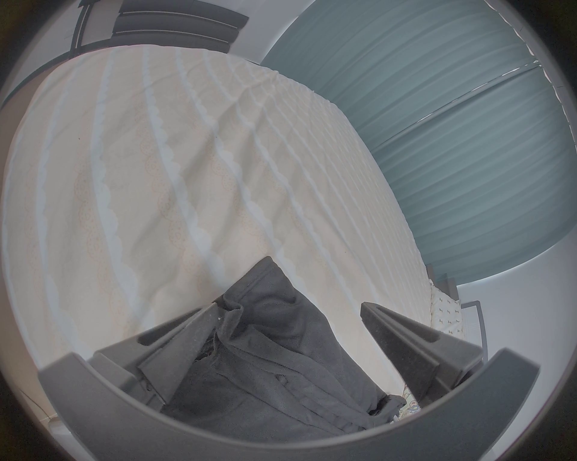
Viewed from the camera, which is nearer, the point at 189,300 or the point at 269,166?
the point at 189,300

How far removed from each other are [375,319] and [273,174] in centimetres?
22.5

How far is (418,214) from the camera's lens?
1.183 metres

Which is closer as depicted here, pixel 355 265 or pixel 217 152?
pixel 217 152

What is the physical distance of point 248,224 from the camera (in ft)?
0.588

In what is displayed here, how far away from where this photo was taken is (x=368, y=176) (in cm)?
63.0

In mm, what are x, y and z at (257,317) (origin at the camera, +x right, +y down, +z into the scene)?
(-27, 80, 131)

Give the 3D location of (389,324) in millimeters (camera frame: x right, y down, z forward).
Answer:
(51, 47, 62)

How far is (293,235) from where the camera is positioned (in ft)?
0.722

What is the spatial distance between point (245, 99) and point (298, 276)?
1.183 feet

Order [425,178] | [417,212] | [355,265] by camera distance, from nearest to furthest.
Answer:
[355,265], [425,178], [417,212]

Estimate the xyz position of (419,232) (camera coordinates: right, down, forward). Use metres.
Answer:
(1.278, 0.017, 1.232)

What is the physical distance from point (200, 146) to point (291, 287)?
0.206m

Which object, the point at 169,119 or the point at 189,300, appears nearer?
the point at 189,300

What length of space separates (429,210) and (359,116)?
1.062 metres

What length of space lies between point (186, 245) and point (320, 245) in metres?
0.191

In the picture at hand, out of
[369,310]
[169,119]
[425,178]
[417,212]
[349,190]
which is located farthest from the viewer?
[417,212]

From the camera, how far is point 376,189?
0.647 meters

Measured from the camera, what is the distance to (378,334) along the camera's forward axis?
0.223 feet

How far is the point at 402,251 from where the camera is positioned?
61.7cm

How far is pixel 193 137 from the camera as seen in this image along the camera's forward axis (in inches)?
6.48

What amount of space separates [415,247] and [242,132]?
1273mm

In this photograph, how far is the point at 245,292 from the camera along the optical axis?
0.136m
